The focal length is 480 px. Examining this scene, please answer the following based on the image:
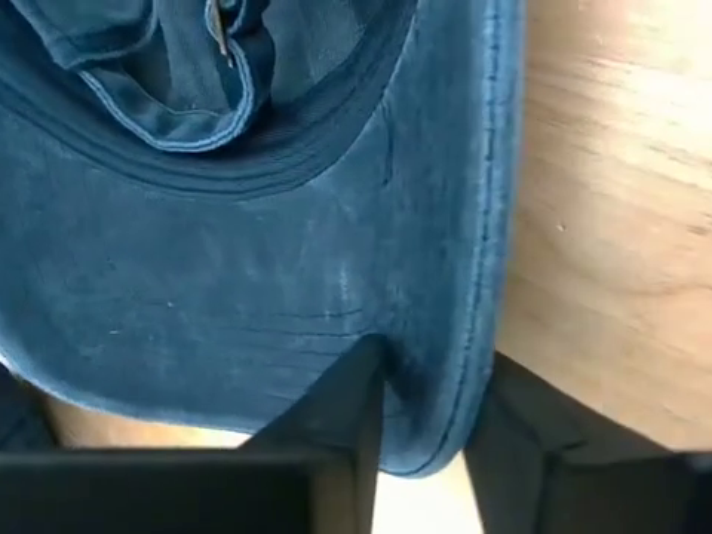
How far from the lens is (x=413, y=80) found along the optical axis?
0.097 metres

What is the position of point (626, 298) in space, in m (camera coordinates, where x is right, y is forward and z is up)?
(0.054, 0.094, -0.006)

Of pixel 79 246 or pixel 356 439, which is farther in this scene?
pixel 79 246

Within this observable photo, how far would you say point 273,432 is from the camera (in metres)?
0.063

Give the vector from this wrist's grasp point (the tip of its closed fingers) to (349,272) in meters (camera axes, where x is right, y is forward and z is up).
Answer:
(-0.015, 0.010, 0.018)

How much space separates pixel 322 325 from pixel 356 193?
36mm

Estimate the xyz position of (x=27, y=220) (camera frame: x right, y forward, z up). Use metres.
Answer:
(-0.098, 0.144, 0.014)

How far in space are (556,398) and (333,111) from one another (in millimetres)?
80

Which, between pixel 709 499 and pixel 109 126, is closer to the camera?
pixel 709 499

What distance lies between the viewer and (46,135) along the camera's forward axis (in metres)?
0.141

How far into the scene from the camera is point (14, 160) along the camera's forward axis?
141 mm

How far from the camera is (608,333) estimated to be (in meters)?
0.097

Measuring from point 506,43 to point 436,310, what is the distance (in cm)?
5.0

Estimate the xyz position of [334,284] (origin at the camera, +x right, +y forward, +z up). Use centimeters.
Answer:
(-0.5, 12.2, -0.4)

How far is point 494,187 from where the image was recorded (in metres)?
0.082

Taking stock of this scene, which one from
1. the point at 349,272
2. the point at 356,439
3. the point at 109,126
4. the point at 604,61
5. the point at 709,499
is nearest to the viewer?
the point at 709,499

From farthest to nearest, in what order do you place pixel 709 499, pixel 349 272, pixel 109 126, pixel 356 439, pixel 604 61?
pixel 109 126, pixel 349 272, pixel 604 61, pixel 356 439, pixel 709 499

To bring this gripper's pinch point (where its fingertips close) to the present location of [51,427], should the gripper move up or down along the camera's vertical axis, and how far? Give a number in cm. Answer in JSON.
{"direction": "down", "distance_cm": 5.9}

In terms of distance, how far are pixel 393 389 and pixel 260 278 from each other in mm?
51

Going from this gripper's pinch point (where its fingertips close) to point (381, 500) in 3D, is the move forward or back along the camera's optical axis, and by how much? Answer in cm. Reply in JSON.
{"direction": "forward", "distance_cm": 2.4}

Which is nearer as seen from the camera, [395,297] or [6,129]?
[395,297]

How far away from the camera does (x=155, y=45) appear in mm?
136

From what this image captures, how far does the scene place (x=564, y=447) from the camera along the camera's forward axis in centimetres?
5.8

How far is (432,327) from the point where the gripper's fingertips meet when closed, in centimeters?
1.4

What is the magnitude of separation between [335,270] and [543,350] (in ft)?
0.172

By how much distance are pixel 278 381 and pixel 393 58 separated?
0.089 metres

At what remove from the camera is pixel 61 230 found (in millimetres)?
146
